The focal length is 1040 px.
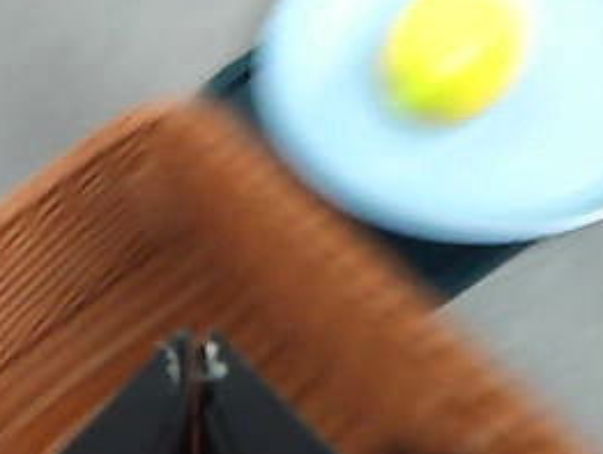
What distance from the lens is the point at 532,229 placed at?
446mm

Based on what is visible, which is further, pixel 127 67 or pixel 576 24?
pixel 127 67

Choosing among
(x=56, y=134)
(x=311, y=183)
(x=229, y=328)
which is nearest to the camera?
(x=229, y=328)

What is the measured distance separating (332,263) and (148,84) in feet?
0.612

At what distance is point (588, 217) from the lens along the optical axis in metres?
0.441

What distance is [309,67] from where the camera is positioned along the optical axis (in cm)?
50.8

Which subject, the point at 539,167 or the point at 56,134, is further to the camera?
the point at 56,134

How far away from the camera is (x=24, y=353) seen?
454 millimetres

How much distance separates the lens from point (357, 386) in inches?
16.30

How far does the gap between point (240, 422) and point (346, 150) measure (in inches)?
15.08

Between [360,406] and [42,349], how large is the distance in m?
0.141

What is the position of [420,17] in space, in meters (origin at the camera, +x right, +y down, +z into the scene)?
(0.051, -0.091, 0.457)

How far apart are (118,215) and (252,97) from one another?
0.325 ft

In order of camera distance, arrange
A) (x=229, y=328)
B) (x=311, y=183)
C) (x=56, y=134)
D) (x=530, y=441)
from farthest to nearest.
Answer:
(x=56, y=134), (x=311, y=183), (x=229, y=328), (x=530, y=441)

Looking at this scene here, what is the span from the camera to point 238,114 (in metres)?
0.509

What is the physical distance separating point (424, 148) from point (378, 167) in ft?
0.075

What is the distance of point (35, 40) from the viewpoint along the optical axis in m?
0.561

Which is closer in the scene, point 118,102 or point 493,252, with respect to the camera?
point 493,252

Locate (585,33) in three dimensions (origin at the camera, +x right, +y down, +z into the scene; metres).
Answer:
(0.133, -0.091, 0.503)

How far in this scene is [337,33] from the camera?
0.520 metres

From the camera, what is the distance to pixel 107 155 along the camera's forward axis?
0.441 meters

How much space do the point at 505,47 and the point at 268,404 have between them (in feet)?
1.235

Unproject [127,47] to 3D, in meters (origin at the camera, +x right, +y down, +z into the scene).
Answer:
(-0.093, -0.096, 0.548)
